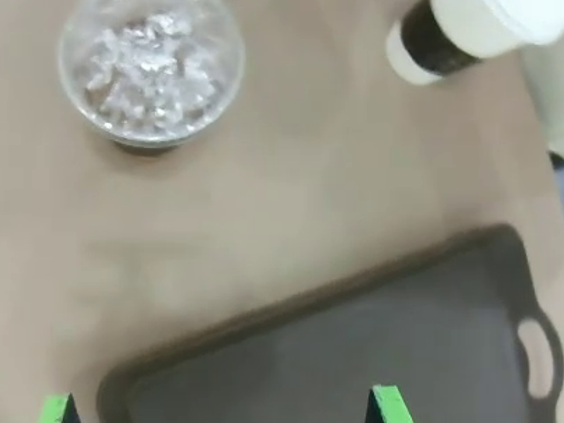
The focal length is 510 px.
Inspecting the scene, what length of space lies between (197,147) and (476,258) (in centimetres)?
26.9

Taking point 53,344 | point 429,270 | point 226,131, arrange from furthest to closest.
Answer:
point 429,270 > point 226,131 > point 53,344

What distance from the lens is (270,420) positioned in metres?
0.374

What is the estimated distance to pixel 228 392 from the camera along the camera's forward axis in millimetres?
367

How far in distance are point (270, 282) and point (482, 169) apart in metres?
0.234

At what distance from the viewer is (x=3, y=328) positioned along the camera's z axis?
32.6 cm

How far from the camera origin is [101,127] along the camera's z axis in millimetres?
219

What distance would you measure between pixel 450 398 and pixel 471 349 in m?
0.049

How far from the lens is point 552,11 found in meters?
0.295

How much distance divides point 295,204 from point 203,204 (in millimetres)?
73

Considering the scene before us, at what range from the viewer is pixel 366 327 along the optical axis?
406mm

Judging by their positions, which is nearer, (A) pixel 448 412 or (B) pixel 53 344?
(B) pixel 53 344

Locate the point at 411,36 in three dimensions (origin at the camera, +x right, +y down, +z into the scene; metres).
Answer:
(0.107, -0.146, 0.396)

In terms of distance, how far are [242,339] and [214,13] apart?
0.780ft

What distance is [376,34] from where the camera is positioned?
44.1cm

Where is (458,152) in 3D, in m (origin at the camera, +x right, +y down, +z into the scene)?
(0.165, -0.056, 0.454)

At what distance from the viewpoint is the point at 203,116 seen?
23.5 cm

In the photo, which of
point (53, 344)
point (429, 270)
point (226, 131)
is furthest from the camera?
point (429, 270)

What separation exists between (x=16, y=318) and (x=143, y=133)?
7.94 inches

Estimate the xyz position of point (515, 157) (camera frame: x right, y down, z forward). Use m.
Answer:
(0.237, -0.058, 0.476)

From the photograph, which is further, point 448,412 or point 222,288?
point 448,412

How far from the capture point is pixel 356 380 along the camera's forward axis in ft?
1.308

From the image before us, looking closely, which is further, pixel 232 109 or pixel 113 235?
pixel 232 109
